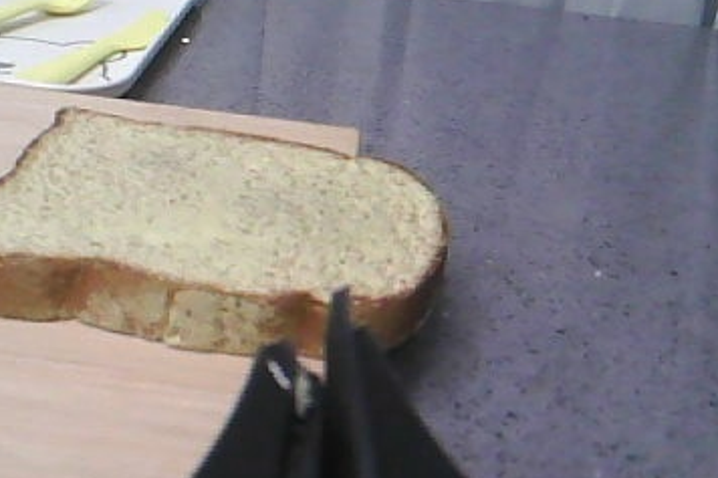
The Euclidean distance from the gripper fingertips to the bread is 17.7 cm.
